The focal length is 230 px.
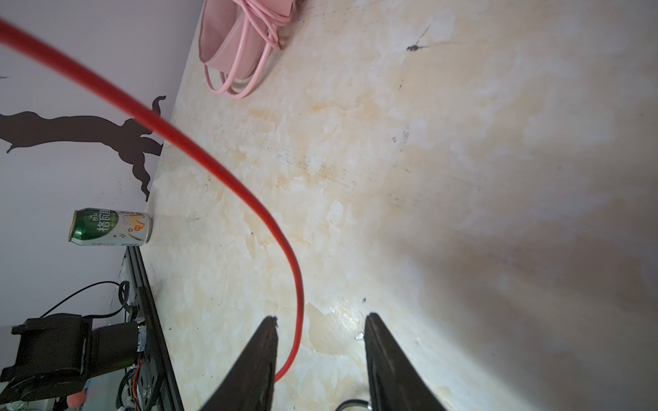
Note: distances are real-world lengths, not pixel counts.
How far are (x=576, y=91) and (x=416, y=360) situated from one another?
0.141 metres

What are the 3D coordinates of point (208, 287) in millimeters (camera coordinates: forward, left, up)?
(287, 137, -108)

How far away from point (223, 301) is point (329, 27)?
28.6 centimetres

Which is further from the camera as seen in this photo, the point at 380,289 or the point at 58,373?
the point at 58,373

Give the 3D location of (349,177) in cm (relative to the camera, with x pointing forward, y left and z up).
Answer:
(17.2, -2.2, 1.2)

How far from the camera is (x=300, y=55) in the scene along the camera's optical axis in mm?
235

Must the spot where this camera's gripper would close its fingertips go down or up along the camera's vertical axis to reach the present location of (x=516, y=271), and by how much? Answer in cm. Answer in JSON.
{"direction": "up", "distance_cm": 1.8}

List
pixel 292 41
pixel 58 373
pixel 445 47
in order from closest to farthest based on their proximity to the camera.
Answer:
1. pixel 445 47
2. pixel 292 41
3. pixel 58 373

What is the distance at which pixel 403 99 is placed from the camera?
0.500ft

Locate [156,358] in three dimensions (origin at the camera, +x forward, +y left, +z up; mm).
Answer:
(339, 239, -226)

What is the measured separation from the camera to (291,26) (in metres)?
0.253

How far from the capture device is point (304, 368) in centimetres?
17.1

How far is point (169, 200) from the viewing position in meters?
0.438

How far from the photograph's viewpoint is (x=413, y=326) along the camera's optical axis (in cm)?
12.7

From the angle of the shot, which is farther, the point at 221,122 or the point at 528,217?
the point at 221,122

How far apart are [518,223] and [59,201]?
0.765 meters

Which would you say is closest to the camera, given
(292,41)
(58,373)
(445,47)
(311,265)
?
(445,47)

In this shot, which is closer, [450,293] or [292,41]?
[450,293]

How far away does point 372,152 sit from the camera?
162mm

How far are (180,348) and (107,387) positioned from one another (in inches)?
15.58

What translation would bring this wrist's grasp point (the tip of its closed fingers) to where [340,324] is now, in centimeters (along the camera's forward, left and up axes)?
(6.3, -1.5, -3.3)

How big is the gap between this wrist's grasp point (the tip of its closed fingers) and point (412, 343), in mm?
67

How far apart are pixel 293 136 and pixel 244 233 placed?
0.370 feet

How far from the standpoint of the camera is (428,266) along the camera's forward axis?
12.7 centimetres

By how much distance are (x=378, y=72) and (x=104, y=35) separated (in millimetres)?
601

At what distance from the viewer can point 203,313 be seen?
0.285m

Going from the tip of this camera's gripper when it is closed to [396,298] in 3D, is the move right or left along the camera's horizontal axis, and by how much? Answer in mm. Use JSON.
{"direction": "right", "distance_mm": 46}
